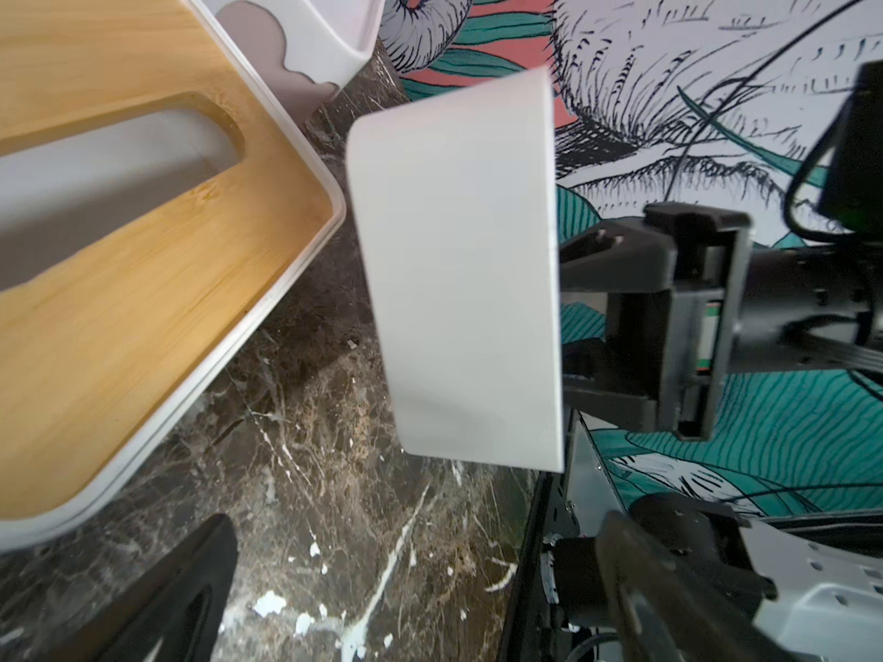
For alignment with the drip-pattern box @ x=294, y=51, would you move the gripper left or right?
Left.
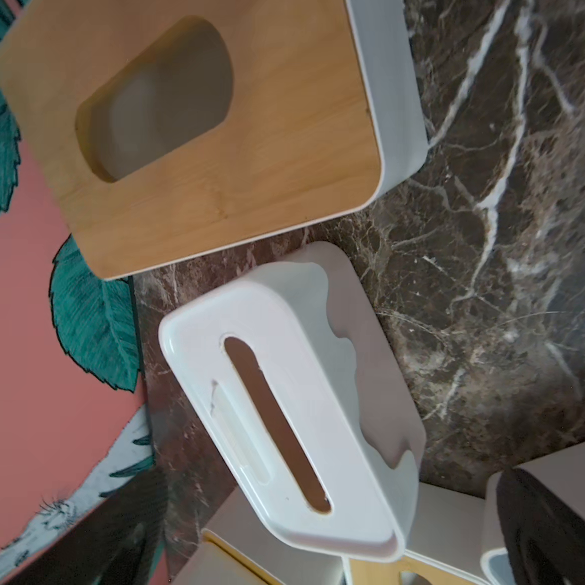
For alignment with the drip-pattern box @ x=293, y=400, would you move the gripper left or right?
Left.
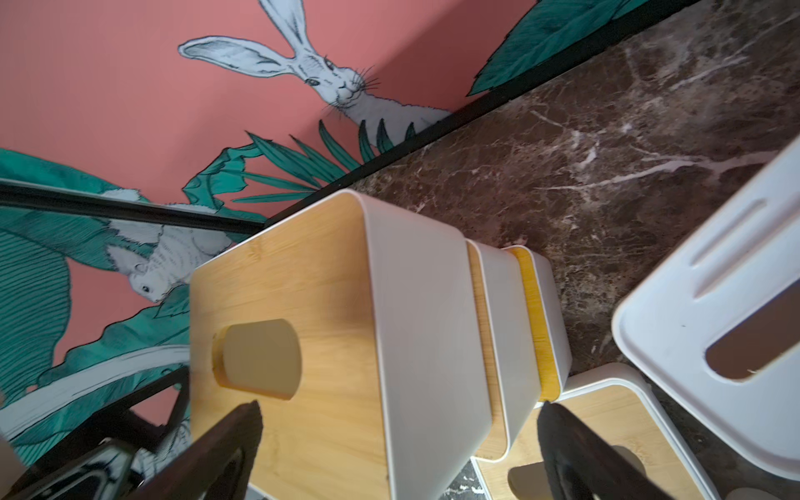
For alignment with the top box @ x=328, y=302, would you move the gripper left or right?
Left.
